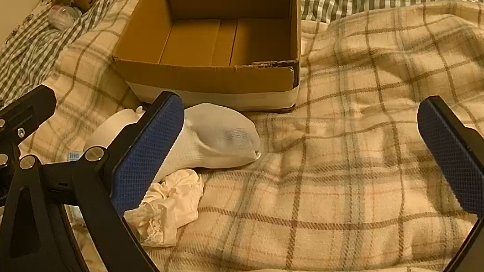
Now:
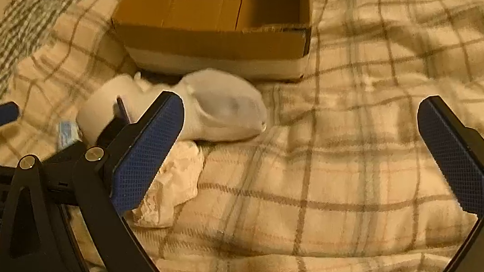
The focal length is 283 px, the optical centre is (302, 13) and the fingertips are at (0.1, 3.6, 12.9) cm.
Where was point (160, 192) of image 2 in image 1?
[163, 215]
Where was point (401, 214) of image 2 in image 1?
[386, 232]
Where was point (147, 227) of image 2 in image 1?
[153, 246]
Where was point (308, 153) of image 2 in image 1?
[298, 178]
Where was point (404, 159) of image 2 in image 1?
[388, 181]
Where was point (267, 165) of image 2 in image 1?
[261, 190]
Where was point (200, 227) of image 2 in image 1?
[201, 245]
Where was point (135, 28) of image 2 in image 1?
[135, 64]
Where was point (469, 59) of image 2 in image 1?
[453, 82]
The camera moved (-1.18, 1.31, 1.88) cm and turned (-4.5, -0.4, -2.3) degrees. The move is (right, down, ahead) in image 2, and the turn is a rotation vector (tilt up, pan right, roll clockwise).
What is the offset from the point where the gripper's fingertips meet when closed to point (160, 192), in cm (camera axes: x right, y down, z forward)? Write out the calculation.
Match in image 1: (163, 215)
Lens distortion: too large to triangulate
Depth ~ 15.5 cm
Right of the camera ~ -10.3 cm
Down from the camera ~ 13.0 cm
Offset = (right, down, depth) - fingertips = (-10.3, 13.0, 15.5) - (0.1, 3.6, 12.9) = (-10.4, 9.4, 2.6) cm
Would the fingertips close on that exact spot? no
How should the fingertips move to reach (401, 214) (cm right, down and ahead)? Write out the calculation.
Match in image 1: (386, 232)
Lens distortion: too large to triangulate
Depth ~ 15.7 cm
Right of the camera ~ 7.2 cm
Down from the camera ~ 14.6 cm
Offset = (right, down, depth) - fingertips = (7.2, 14.6, 15.7) - (0.1, 3.6, 12.9) = (7.1, 11.0, 2.8) cm
Would the fingertips close on that exact spot? no
